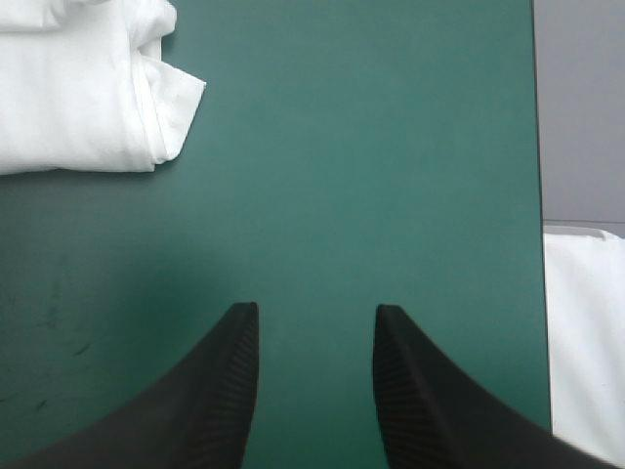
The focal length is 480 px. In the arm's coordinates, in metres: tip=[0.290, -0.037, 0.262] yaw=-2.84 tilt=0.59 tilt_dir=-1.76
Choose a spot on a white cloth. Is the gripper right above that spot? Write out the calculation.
White cloth: at (92, 102)
Going straight down, the gripper lands at: (222, 305)
Gap right in the image ≈ -0.076 m
Gap up in the image ≈ 0.103 m
Image right, in the arm's axes = (cos(yaw), sin(yaw)) = (cos(-2.84), sin(-2.84)) = (-0.955, -0.297)
Image up, in the arm's axes = (-sin(yaw), cos(yaw)) = (0.297, -0.955)
Move = gap right × image right + gap up × image up = -0.076 × (-0.955, -0.297) + 0.103 × (0.297, -0.955) = (0.103, -0.076) m
New position = tip + move = (0.290, -0.037) + (0.103, -0.076) = (0.393, -0.113) m
Distance to move = √(0.103² + (-0.076)²) = 0.128 m
Lined up (within 0.02 m)? 0.128 ≥ 0.02, so no
